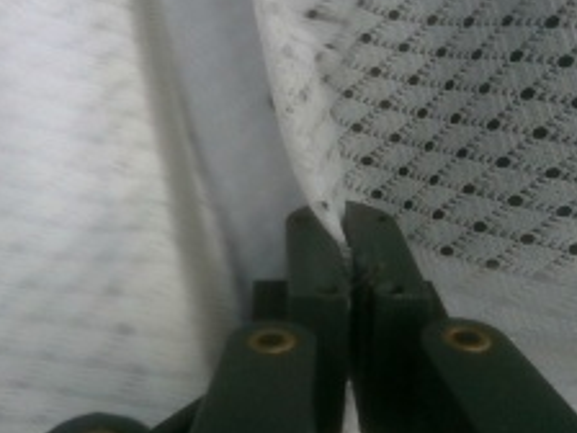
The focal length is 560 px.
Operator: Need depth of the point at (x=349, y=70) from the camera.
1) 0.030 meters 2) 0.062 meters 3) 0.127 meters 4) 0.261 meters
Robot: 3) 0.127 meters
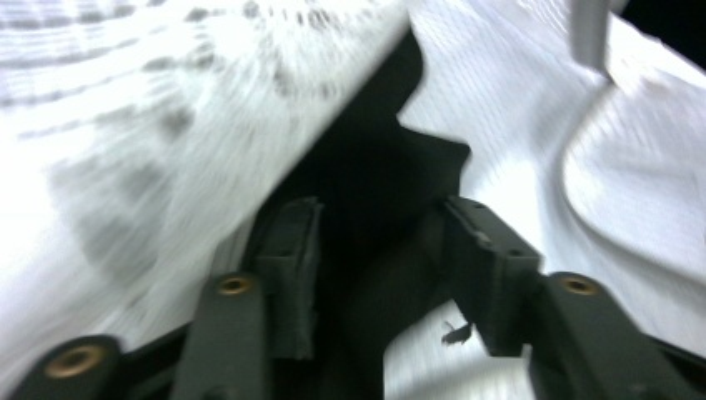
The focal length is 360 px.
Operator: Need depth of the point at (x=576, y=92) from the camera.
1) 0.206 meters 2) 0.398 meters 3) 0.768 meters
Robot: 1) 0.206 meters
